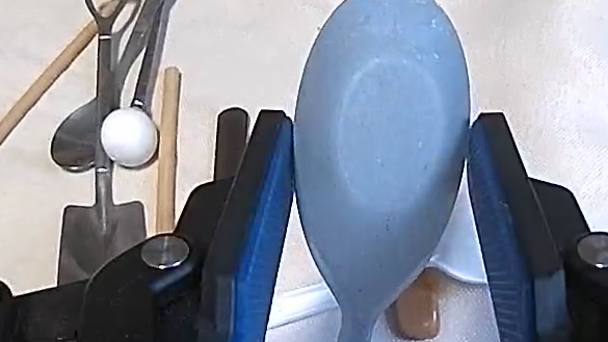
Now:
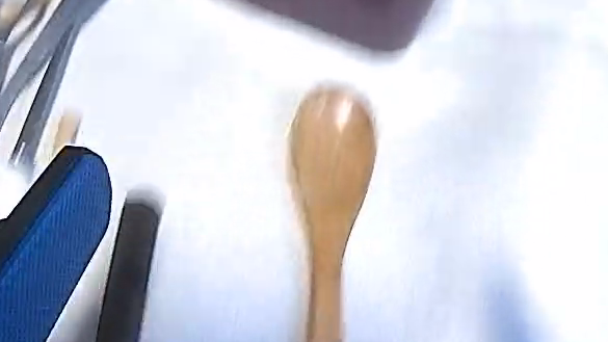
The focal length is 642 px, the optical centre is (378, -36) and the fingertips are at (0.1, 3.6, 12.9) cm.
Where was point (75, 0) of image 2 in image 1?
out of view
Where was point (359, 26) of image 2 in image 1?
out of view
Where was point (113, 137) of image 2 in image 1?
[211, 76]
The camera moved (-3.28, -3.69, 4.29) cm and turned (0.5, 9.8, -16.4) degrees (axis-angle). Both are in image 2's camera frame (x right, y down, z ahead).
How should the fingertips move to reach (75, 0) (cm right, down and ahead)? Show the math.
Same point in image 1: out of view, so can't triangulate
Depth by eye ~ 22.6 cm
Right of the camera ~ -11.6 cm
Down from the camera ~ 1.4 cm
Offset = (right, down, depth) - fingertips = (-11.6, 1.4, 22.6) - (0.1, 3.6, 12.9) = (-11.7, -2.2, 9.7) cm
Would closing now pinch that exact spot? no
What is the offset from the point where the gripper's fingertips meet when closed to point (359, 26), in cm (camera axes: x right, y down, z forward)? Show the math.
Same point in image 1: out of view, so can't triangulate
Depth by eye ~ 24.6 cm
Right of the camera = (x - centre x) * depth / focal length = (359 - 378) * 24.6 / 642 = -0.7 cm
Down from the camera = (y - centre y) * depth / focal length = (26 - (-36)) * 24.6 / 642 = 2.4 cm
Offset = (right, down, depth) - fingertips = (-0.7, 2.4, 24.6) - (0.1, 3.6, 12.9) = (-0.8, -1.2, 11.7) cm
Would closing now pinch that exact spot? no
